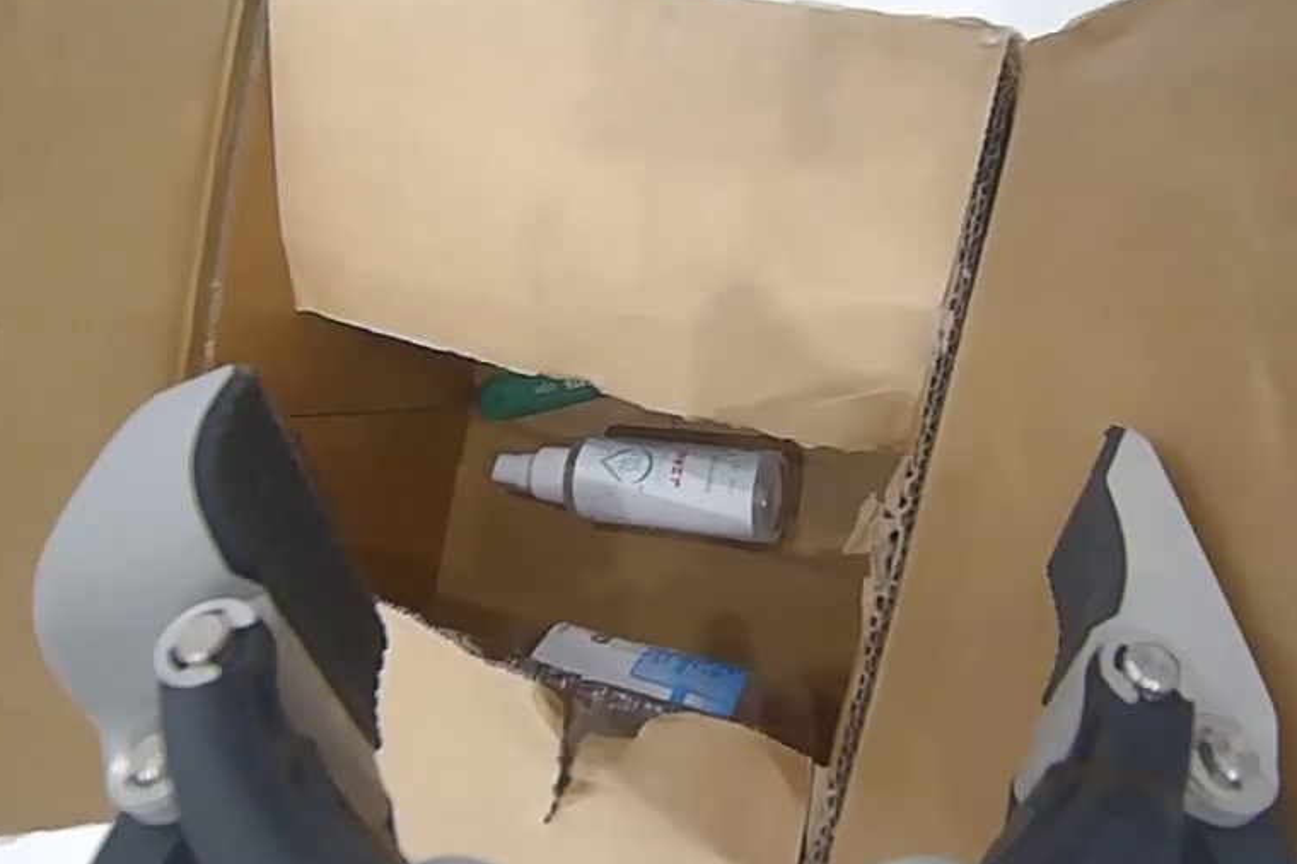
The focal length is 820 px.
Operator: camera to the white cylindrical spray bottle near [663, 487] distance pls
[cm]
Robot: 34.9cm
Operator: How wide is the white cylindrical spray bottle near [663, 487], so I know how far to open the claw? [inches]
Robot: 1.6in
